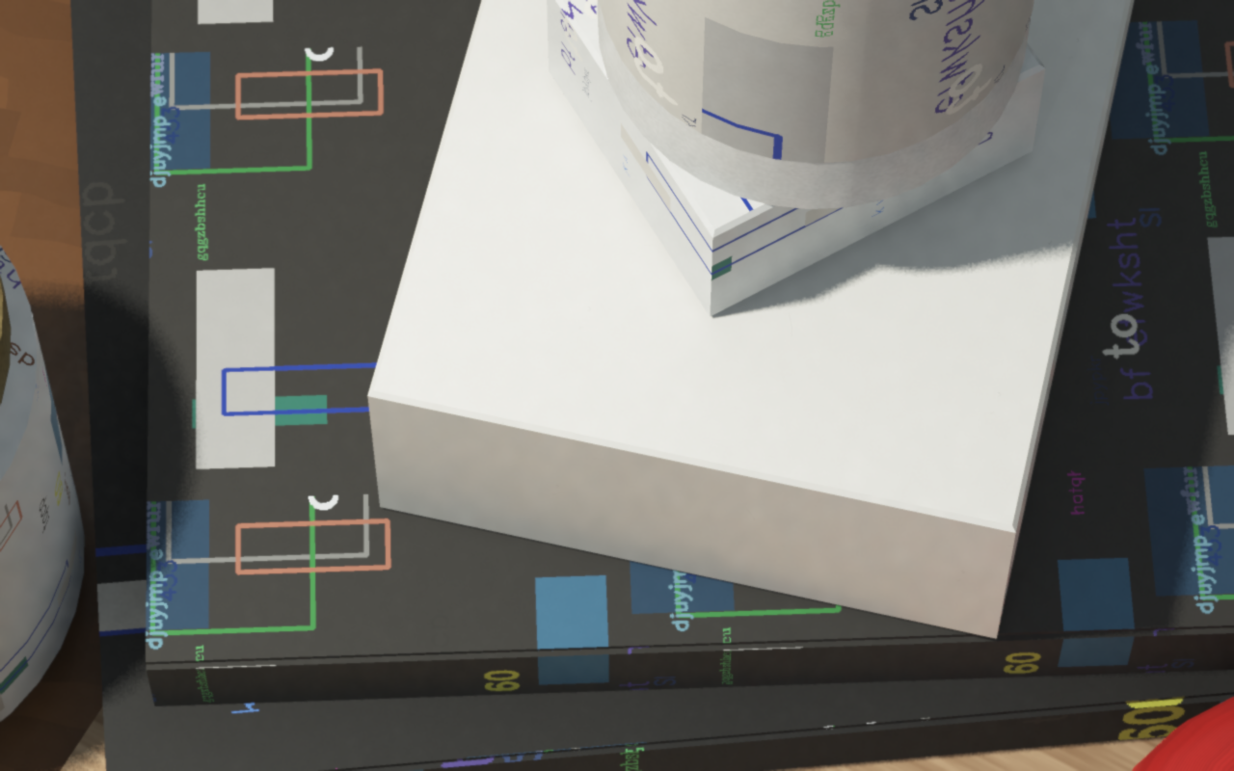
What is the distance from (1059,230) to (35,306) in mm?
195

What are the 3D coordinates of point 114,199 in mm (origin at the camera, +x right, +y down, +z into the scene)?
(-90, -33, 830)

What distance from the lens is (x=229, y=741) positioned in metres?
0.784

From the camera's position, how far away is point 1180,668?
78.8 centimetres

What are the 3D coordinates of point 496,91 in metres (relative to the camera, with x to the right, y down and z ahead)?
(-0.020, -0.049, 0.770)

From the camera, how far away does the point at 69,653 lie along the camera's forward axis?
0.809 m

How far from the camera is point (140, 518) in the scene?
0.803 meters

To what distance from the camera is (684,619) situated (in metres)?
0.776

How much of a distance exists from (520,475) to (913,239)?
7.5cm

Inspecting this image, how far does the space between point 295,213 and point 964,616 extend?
13.9 cm

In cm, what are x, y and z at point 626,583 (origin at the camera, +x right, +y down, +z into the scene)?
(0.2, 3.3, 77.9)

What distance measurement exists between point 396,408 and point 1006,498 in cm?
9.9

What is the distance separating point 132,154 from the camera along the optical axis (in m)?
0.834

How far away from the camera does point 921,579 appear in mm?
759

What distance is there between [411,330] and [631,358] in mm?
36

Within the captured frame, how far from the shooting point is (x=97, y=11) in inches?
33.38

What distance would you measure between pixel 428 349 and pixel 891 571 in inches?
3.31

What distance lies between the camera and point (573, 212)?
760 mm
